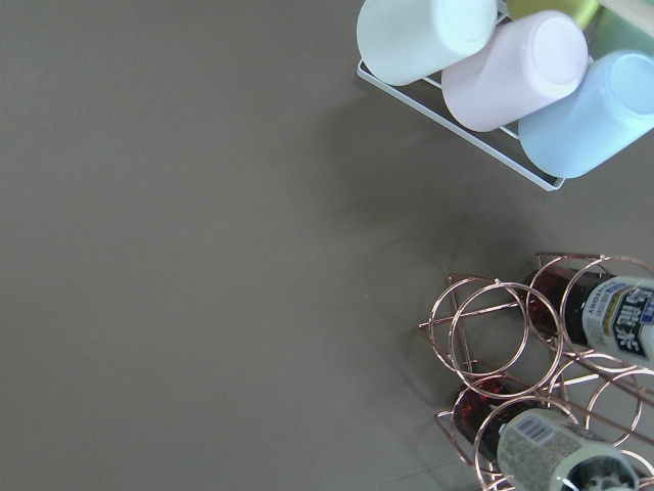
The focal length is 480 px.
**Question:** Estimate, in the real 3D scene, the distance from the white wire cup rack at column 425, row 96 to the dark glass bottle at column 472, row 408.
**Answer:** 29.4 centimetres.

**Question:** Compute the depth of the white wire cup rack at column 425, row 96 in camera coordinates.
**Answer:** 46.2 centimetres.

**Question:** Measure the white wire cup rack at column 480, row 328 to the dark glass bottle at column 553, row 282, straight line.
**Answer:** 8.3 centimetres.

